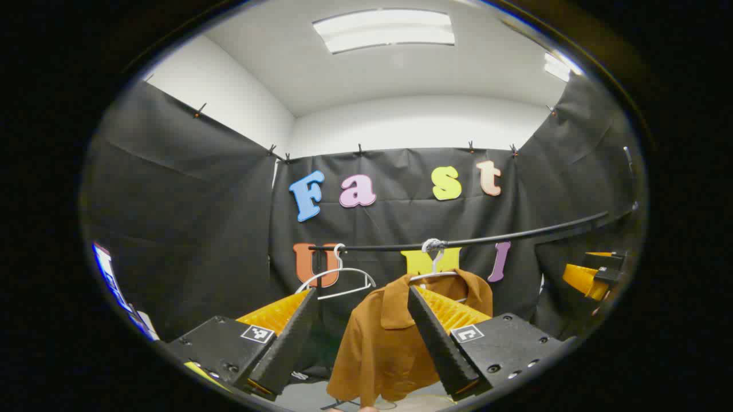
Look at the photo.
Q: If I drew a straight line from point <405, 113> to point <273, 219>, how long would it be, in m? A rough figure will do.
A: Approximately 2.00 meters.
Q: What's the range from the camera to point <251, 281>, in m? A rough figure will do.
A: Maybe 0.79 meters.
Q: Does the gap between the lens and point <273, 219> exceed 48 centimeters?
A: Yes.
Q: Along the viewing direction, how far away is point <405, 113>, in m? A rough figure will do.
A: Roughly 1.94 meters.
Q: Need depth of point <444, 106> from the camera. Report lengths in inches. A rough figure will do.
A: Roughly 70 inches.
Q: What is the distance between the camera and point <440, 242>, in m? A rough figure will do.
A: Around 0.36 meters.
